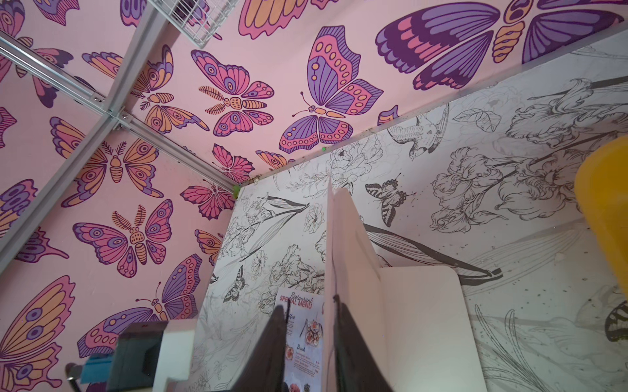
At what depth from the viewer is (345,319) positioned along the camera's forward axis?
82 millimetres

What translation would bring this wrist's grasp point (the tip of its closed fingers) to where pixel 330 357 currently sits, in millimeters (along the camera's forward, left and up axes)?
(-10, -8, -9)

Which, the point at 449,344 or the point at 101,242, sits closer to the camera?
the point at 449,344

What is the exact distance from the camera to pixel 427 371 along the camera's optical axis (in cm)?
25.2

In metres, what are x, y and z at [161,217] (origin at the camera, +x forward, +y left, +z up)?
(0.646, 0.428, -0.070)

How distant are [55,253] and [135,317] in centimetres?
21.9

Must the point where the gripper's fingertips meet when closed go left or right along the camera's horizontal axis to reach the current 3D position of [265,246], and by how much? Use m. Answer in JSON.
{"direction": "left", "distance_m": 0.106}

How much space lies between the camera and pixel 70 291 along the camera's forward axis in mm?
483

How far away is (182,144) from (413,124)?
25.77 inches

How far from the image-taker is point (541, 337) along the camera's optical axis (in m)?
0.212

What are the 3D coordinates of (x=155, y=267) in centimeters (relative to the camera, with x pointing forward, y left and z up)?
(60.9, 42.2, -19.4)

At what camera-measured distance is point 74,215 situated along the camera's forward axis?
0.510 metres

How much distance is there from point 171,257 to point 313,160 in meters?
0.487

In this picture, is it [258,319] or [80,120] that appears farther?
[80,120]

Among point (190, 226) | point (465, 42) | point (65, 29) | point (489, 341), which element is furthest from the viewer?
point (190, 226)

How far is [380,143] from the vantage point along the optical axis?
45.5 cm

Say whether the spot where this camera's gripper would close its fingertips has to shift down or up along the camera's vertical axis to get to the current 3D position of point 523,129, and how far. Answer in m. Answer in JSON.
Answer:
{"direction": "up", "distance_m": 0.130}

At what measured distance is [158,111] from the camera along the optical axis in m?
0.590

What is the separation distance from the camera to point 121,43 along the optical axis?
445 mm

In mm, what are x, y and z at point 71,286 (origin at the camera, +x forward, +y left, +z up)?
(484, 520, -194)

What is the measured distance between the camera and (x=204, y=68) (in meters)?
0.467

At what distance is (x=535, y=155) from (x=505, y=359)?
0.227 metres

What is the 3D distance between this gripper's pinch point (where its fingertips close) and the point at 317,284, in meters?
0.322

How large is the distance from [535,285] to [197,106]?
2.221ft

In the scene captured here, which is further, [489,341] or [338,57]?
[338,57]

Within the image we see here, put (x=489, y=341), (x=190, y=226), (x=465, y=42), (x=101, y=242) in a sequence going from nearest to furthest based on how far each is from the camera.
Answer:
(x=489, y=341) → (x=465, y=42) → (x=101, y=242) → (x=190, y=226)

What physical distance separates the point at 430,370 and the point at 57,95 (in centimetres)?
88.4
